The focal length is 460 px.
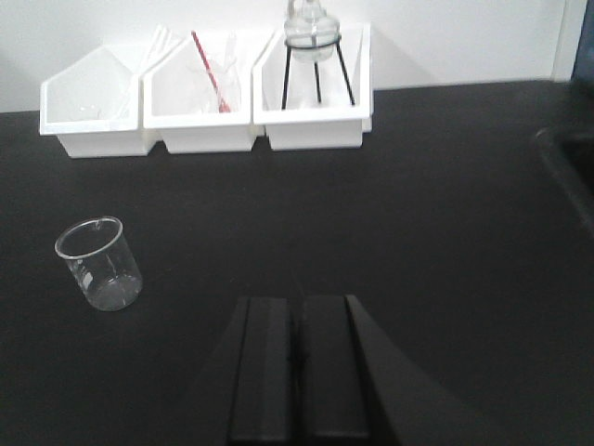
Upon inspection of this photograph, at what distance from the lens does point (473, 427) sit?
0.068m

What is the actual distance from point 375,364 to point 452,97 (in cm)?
72.2

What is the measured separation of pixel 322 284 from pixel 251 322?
1.113 ft

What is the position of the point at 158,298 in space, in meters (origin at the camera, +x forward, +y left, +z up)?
(0.444, 0.132, -0.087)

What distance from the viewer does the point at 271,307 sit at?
0.107 metres

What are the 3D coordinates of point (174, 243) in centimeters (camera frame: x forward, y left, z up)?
(51.0, 13.4, -3.9)

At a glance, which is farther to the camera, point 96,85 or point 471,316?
point 96,85

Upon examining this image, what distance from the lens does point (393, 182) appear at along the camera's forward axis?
22.04 inches

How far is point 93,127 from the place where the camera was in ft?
2.157

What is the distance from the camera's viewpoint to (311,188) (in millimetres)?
570

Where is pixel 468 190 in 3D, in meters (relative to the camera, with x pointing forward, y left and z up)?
(0.531, -0.199, 0.021)

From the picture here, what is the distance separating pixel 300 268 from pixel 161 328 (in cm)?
14.1

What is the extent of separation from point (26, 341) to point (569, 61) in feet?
2.685

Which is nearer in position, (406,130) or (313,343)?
(313,343)

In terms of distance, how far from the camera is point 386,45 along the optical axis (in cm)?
76.7

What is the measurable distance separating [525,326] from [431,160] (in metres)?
0.268

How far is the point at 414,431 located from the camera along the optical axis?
6.7 centimetres

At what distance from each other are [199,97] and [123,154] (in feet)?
0.486

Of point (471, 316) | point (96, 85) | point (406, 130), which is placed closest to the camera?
point (471, 316)

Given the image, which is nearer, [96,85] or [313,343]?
[313,343]

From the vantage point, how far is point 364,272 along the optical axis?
0.442 m

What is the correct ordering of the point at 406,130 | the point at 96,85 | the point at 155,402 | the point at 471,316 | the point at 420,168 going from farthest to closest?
the point at 96,85 > the point at 406,130 > the point at 420,168 > the point at 471,316 > the point at 155,402

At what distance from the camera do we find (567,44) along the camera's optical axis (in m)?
0.713
